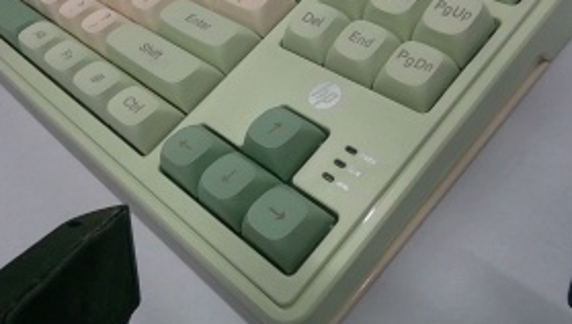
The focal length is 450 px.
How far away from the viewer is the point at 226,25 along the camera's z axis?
0.156 m

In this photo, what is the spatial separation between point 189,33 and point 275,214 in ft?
0.262

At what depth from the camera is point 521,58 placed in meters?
0.129

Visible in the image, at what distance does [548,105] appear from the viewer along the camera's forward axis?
14.2 centimetres

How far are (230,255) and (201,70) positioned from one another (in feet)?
0.214

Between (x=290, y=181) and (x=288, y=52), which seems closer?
(x=290, y=181)

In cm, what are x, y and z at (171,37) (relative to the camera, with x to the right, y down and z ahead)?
(-4.1, -4.4, 16.5)

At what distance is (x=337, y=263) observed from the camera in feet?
0.350

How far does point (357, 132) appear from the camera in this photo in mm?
123

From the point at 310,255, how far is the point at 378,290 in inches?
1.06

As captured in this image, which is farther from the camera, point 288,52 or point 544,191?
point 288,52

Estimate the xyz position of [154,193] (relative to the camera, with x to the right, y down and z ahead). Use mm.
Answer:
(-38, 10, 133)

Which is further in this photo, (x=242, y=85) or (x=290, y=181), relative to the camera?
(x=242, y=85)

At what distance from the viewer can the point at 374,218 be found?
4.34 inches

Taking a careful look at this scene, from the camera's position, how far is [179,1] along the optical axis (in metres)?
0.172

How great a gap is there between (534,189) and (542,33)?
0.047m

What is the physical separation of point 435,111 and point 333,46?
0.125 ft

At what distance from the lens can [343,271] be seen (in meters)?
0.106

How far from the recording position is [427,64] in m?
0.122

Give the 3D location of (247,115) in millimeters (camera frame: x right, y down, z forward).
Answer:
(-12, -14, 138)

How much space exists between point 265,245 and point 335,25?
0.074 meters
